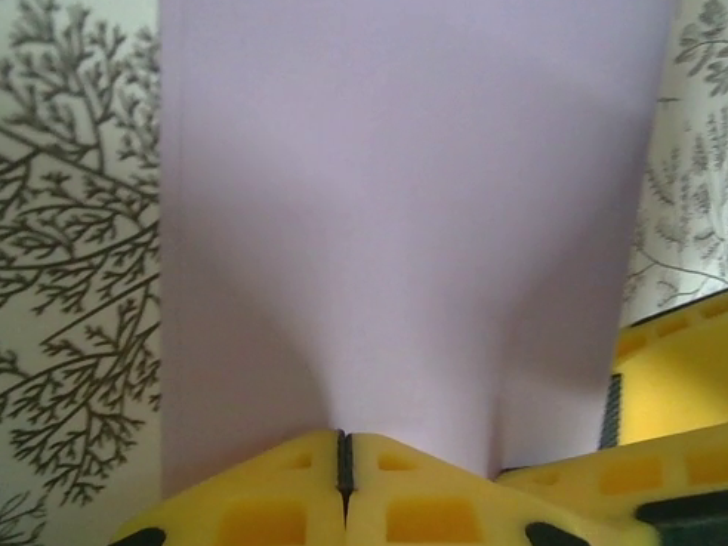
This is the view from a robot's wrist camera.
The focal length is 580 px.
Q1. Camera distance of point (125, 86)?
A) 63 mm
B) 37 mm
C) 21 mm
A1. A) 63 mm

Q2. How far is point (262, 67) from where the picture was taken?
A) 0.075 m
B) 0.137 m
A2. A) 0.075 m

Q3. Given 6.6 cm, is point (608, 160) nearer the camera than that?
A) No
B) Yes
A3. A) No

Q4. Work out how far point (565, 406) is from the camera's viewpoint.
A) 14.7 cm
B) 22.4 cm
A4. A) 14.7 cm

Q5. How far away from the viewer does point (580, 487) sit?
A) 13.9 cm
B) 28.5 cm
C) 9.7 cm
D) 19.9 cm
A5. C) 9.7 cm

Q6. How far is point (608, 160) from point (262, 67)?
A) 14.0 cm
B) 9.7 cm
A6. B) 9.7 cm

